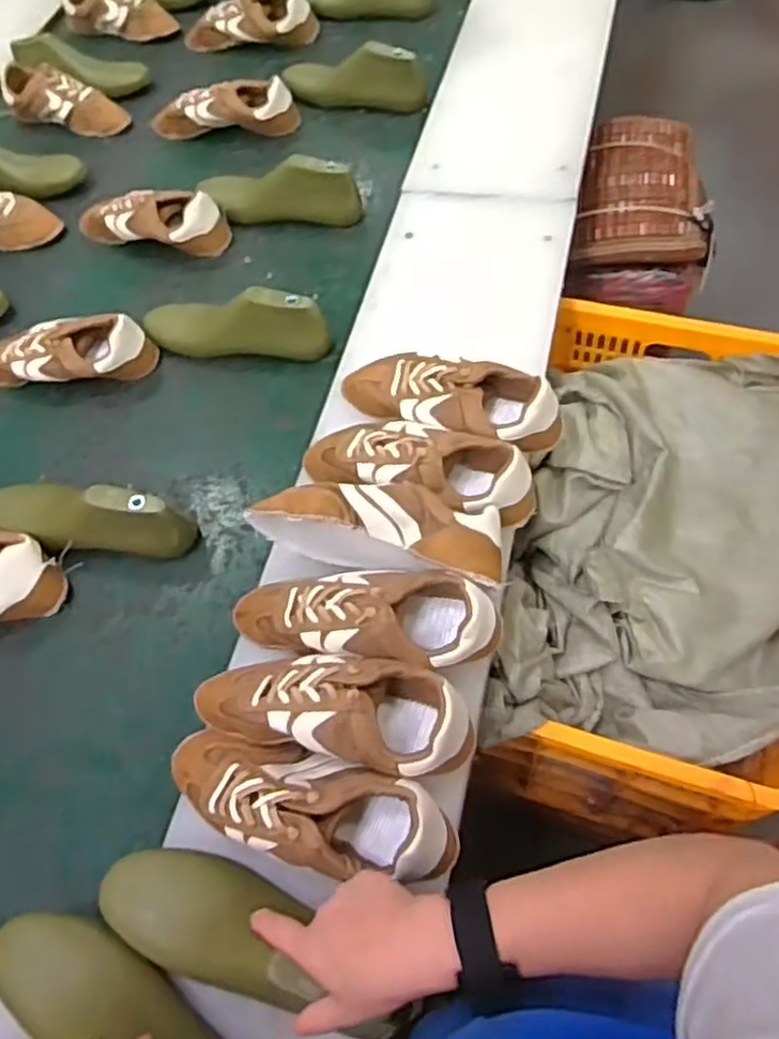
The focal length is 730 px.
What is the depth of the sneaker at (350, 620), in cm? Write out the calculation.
Opposite edges: (236, 604), (499, 634)
Real size across the view: about 24.5 cm
Size in the image = sqrt((499 - 236)^2 + (634 - 604)^2) = 265 px
Distance = focal length * real size / size in the image = 730 * 24.5 / 265 = 67.5 cm
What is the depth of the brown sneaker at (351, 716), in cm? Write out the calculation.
Opposite edges: (199, 686), (473, 750)
Real size across the view: about 24.6 cm
Size in the image = sqrt((473 - 199)^2 + (750 - 686)^2) = 281 px
Distance = focal length * real size / size in the image = 730 * 24.6 / 281 = 63.9 cm
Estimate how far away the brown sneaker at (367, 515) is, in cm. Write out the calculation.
Opposite edges: (249, 508), (503, 544)
Real size across the view: about 24.7 cm
Size in the image = sqrt((503 - 249)^2 + (544 - 508)^2) = 257 px
Distance = focal length * real size / size in the image = 730 * 24.7 / 257 = 70.2 cm
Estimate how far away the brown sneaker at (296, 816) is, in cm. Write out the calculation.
Opposite edges: (172, 776), (458, 853)
Real size across the view: about 24.2 cm
Size in the image = sqrt((458 - 172)^2 + (853 - 776)^2) = 296 px
Distance = focal length * real size / size in the image = 730 * 24.2 / 296 = 59.7 cm
